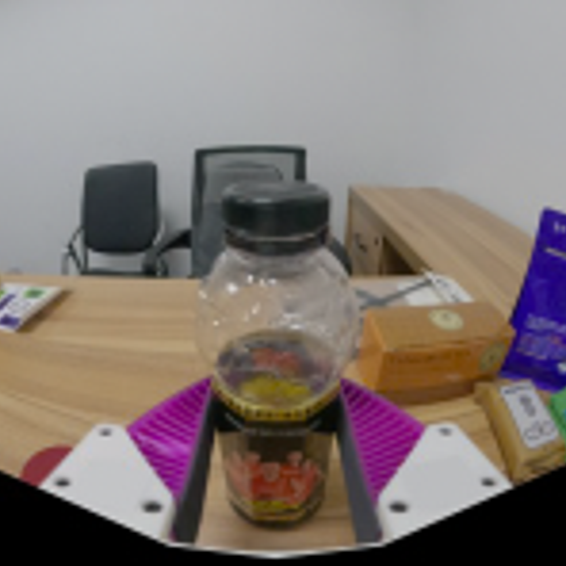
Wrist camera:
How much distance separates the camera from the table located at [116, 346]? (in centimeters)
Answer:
37
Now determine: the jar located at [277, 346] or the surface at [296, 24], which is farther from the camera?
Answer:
surface at [296, 24]
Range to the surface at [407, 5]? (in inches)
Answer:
44
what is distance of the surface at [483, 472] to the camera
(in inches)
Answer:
3
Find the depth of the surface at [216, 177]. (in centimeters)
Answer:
106
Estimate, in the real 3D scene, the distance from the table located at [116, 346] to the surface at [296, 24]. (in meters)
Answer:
1.51
